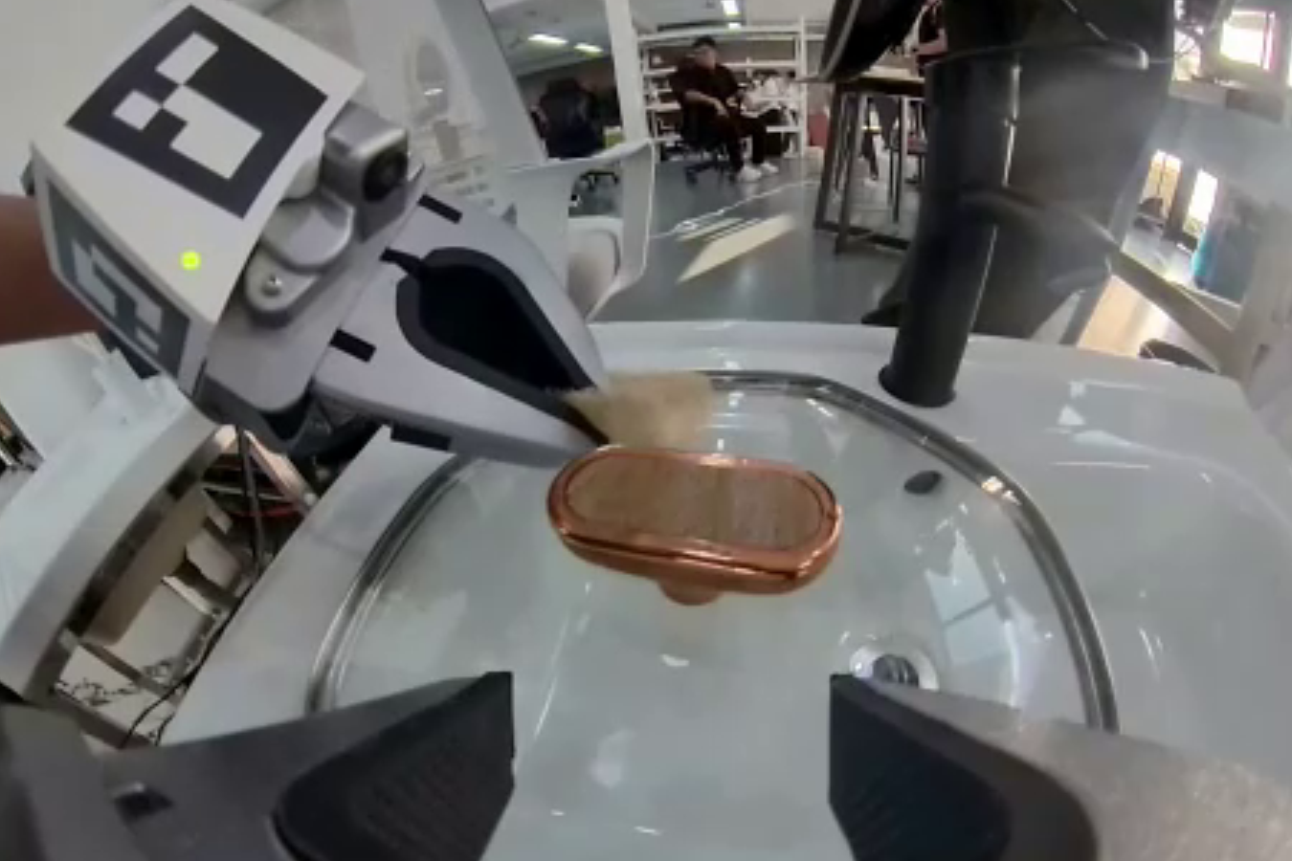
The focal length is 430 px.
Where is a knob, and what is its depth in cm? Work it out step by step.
Position in the image: (690, 520)
Endpoints: (549, 508), (839, 545)
Size in pixels = sqrt((839 - 549)^2 + (545 - 508)^2) = 292 px
Actual size ≈ 7.4 cm
Depth = focal length * actual size / size in pixels = 430 * 7.4 / 292 = 10.9 cm
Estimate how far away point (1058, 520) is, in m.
0.174
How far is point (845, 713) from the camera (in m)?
0.081
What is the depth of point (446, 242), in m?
0.133
